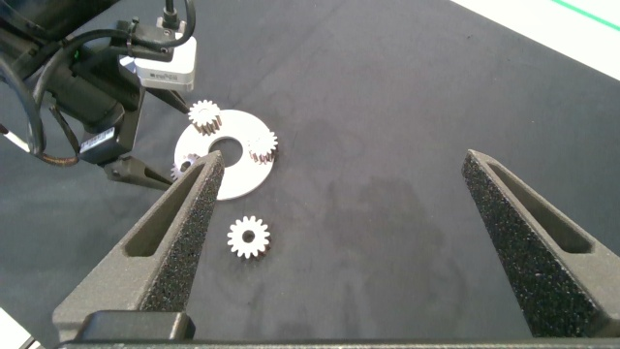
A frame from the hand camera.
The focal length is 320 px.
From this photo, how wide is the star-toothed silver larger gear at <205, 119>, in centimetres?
3.8 centimeters
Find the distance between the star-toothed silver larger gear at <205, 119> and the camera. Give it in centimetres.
42.5 centimeters
